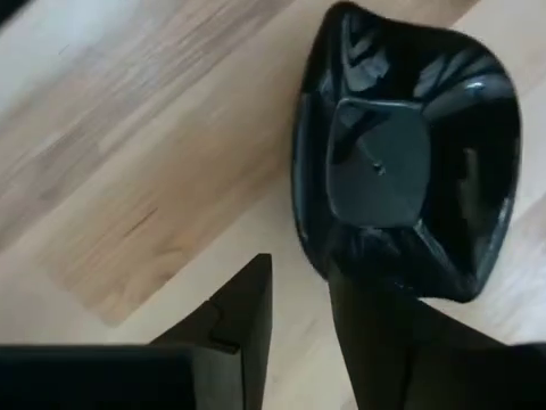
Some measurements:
Along the gripper's own axes, the black mini plate at (404, 171) is offset from the fingertips by 3.2 cm to the right, 2.7 cm up and 1.7 cm forward.
